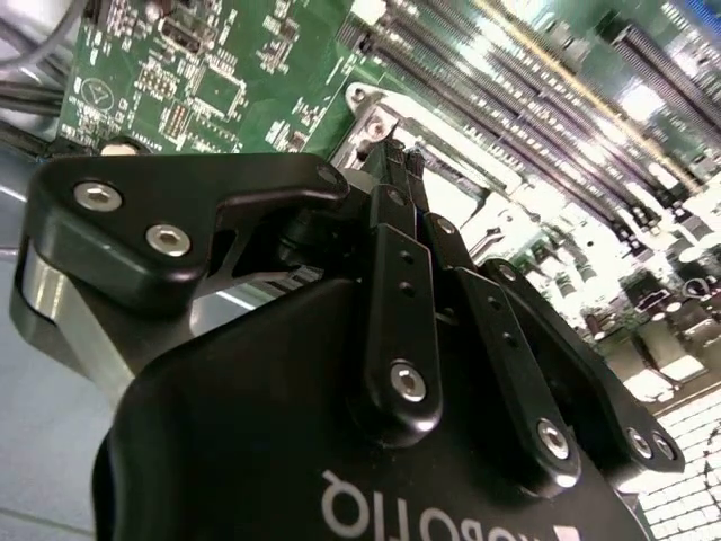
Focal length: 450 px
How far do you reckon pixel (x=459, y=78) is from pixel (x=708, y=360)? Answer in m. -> 0.185 m
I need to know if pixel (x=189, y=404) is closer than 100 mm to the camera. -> yes
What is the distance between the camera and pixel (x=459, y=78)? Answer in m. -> 0.160 m
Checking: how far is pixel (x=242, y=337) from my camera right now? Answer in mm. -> 71 mm
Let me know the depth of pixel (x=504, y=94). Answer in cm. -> 16.2 cm
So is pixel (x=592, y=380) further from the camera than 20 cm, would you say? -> no
